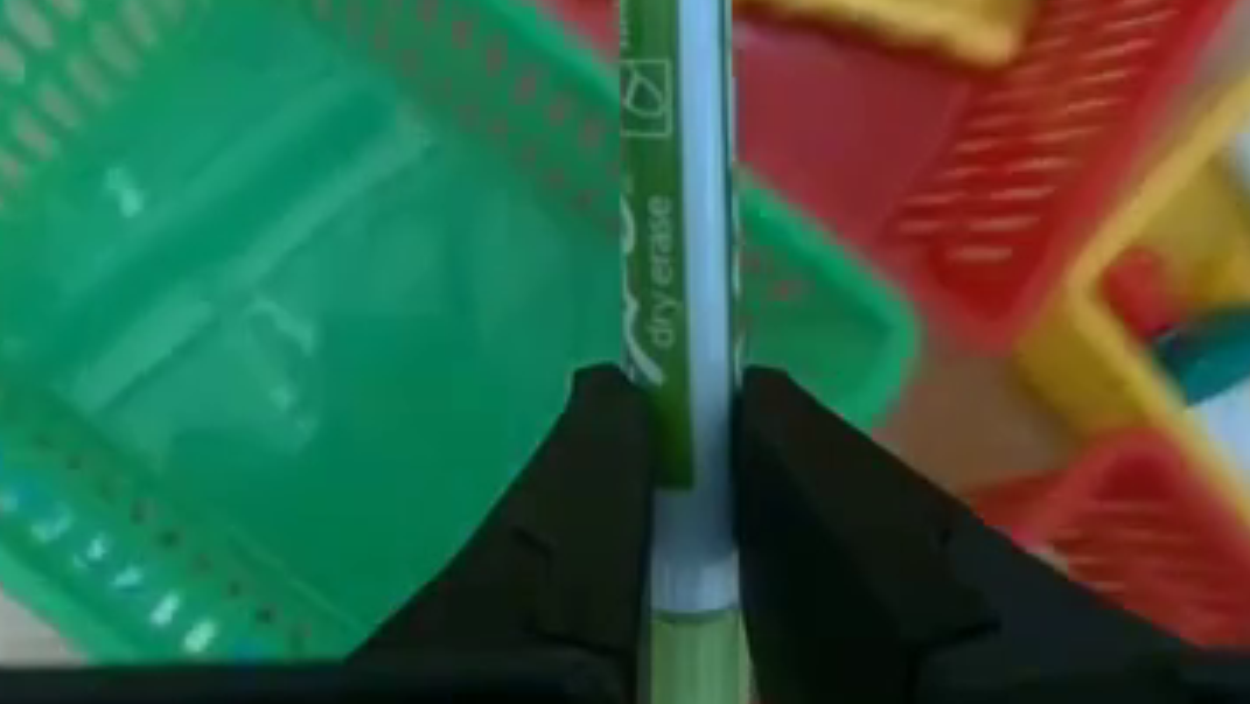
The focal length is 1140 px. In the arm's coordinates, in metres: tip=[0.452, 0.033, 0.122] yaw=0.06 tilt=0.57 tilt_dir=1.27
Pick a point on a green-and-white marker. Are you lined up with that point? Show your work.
Green-and-white marker: pixel (667, 99)
Where the gripper would land: (499, 418)
Gap right in the image ≈ -0.007 m (as if seen from straight overhead; perspective puts the point's pixel right of the landing spot)
Gap up in the image ≈ 0.025 m
Image right, in the arm's axes = (cos(yaw), sin(yaw)) = (cos(0.06), sin(0.06)) = (0.998, 0.060)
Image up, in the arm's axes = (-sin(yaw), cos(yaw)) = (-0.060, 0.998)
Move = gap right · image right + gap up · image up = -0.007 · (0.998, 0.060) + 0.025 · (-0.060, 0.998) = (-0.008, 0.025) m
Target = tip + move = (0.452, 0.033) + (-0.008, 0.025) = (0.444, 0.058) m
Length of the move = √((-0.008)² + 0.025²) = 0.026 m
Lined up (within 0.02 m)? 0.026 ≥ 0.02, so no
